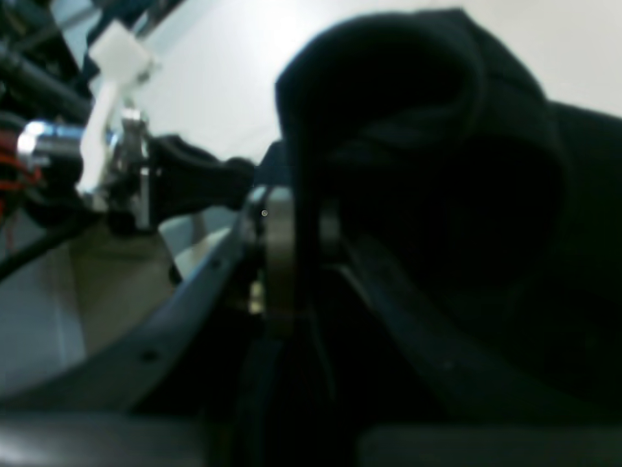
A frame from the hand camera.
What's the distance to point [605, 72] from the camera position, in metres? 0.186 m
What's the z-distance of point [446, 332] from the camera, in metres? 0.065 m
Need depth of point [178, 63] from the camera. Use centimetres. 44.7 cm
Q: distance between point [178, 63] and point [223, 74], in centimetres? 11.1 cm
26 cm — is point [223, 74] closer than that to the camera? Nope
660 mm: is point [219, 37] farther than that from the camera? Nope
